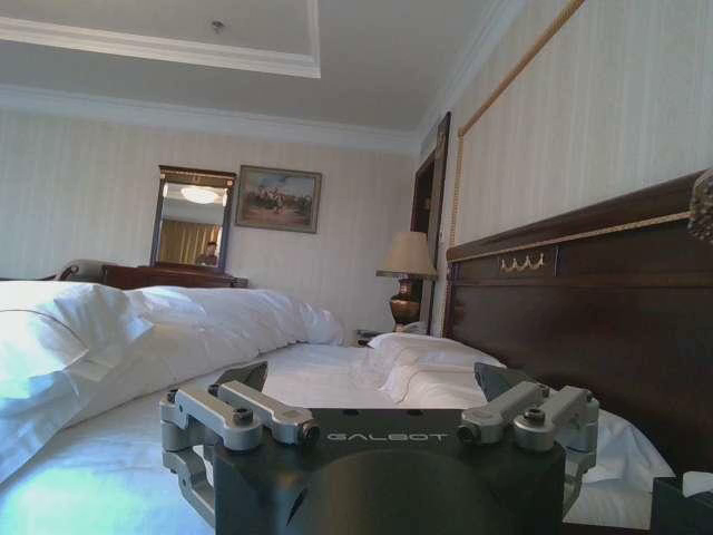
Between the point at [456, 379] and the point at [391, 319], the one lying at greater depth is the point at [391, 319].
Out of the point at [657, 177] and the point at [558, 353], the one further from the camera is the point at [558, 353].
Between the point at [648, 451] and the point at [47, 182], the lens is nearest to the point at [648, 451].
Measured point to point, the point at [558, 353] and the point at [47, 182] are 4.47 metres apart.
